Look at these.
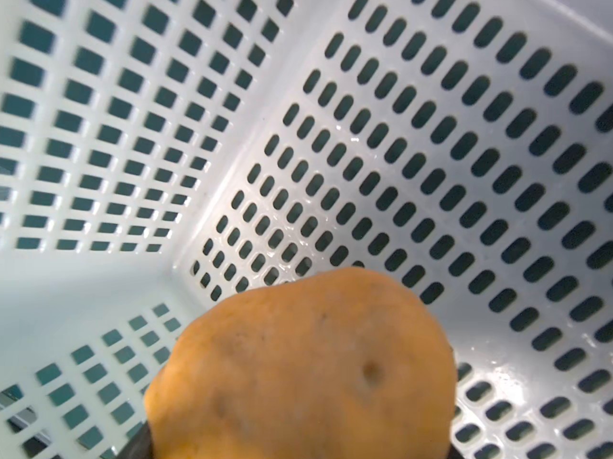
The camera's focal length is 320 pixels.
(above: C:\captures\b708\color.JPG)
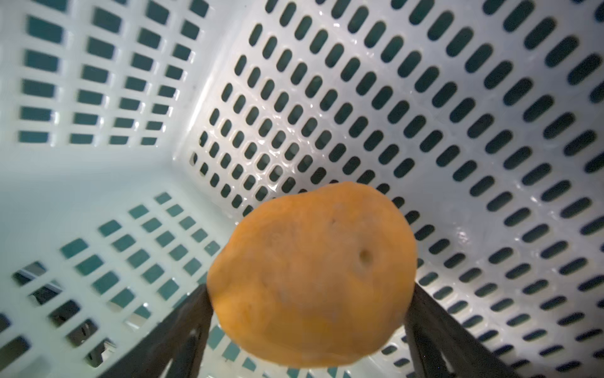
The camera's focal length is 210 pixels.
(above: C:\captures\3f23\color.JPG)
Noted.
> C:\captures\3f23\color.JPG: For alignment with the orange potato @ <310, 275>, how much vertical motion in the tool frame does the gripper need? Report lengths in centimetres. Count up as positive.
+2.7
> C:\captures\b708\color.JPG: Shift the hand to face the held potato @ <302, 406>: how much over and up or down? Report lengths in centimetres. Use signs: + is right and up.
[+0.5, +2.9]
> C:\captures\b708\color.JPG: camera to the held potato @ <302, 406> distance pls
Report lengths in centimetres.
7.0
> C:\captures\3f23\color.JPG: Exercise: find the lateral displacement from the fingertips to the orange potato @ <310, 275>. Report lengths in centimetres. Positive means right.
+0.3
